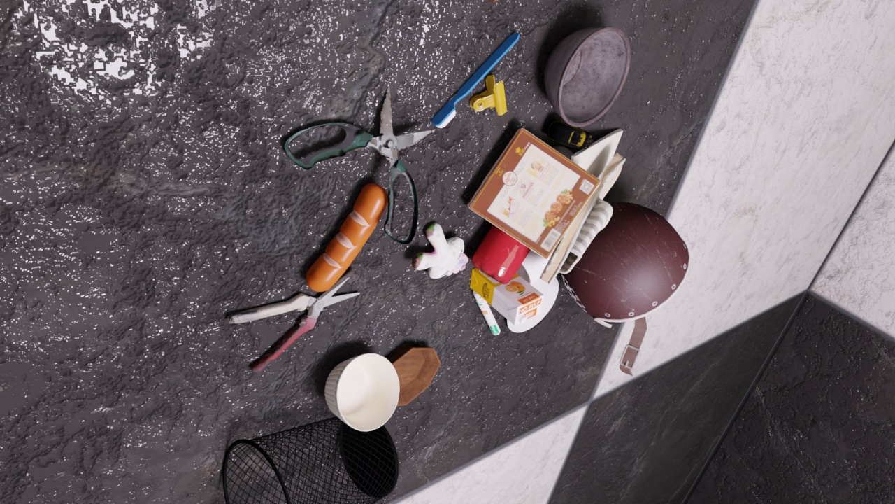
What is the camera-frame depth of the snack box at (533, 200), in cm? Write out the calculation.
Edge pixels: (493, 165), (573, 219)
Actual span across the view ≈ 14.6 cm
Apparent span = sqrt((573 - 493)^2 + (219 - 165)^2) = 97 px
Focal length ≈ 640 px
Distance from the camera = focal length * actual span / apparent span = 640 * 14.6 / 97 = 96.3 cm
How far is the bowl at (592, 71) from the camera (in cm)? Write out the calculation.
Edge pixels: (587, 28), (586, 125)
Actual span across the view ≈ 14.2 cm
Apparent span = sqrt((587 - 586)^2 + (125 - 28)^2) = 97 px
Distance from the camera = focal length * actual span / apparent span = 640 * 14.2 / 97 = 93.7 cm
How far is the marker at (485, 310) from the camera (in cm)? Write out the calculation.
Edge pixels: (474, 291), (496, 335)
Actual span across the view ≈ 9.0 cm
Apparent span = sqrt((496 - 474)^2 + (335 - 291)^2) = 49 px
Distance from the camera = focal length * actual span / apparent span = 640 * 9.0 / 49 = 117.6 cm
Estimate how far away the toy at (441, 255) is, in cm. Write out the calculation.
Edge pixels: (425, 236), (468, 259)
Actual span across the view ≈ 7.5 cm
Apparent span = sqrt((468 - 425)^2 + (259 - 236)^2) = 49 px
Distance from the camera = focal length * actual span / apparent span = 640 * 7.5 / 49 = 98.0 cm
